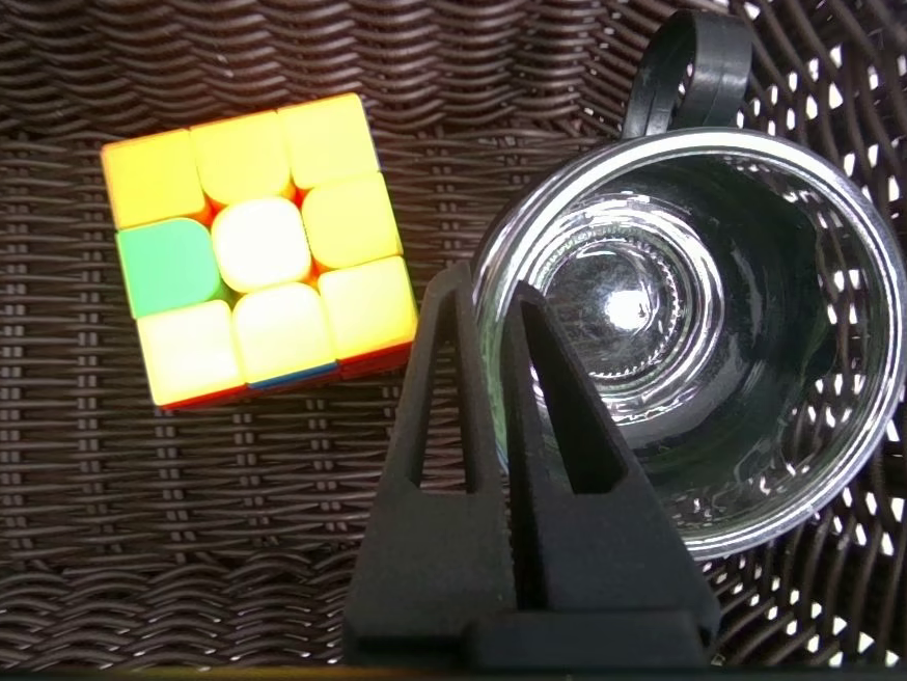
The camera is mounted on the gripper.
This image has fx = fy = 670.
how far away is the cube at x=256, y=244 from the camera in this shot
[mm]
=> 137
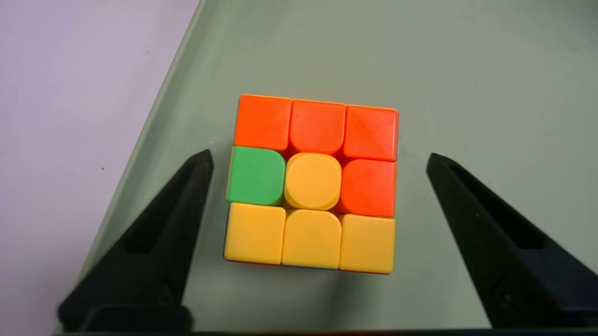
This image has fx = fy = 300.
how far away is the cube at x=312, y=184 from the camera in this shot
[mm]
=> 98
